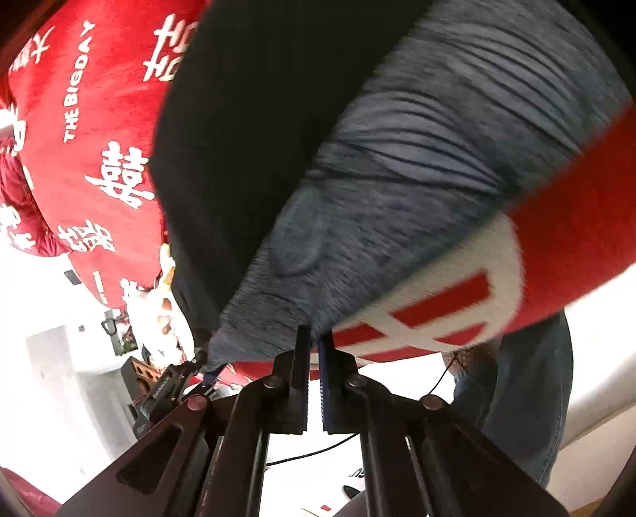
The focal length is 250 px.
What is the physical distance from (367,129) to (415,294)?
59mm

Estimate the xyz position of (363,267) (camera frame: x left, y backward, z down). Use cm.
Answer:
(-1.8, -8.6, -0.2)

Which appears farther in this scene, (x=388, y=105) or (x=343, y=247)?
(x=343, y=247)

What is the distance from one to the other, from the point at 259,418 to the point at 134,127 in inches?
22.75

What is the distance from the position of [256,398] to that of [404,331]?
0.230ft

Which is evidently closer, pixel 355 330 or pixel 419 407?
pixel 419 407

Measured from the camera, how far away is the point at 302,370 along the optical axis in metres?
0.089

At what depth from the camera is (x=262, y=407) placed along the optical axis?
0.069 meters

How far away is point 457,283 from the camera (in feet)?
0.246

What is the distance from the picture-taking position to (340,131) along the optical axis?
6.6cm

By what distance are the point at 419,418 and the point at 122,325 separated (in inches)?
147.79

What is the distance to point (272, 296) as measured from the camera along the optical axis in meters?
0.115

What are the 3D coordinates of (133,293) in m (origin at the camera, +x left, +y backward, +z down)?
(0.942, -1.032, 0.113)

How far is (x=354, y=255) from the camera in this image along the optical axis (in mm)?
85

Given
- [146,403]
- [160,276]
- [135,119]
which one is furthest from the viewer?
[160,276]

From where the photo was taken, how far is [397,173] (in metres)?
0.062

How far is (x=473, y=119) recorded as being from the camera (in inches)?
1.66

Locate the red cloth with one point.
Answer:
[99,131]
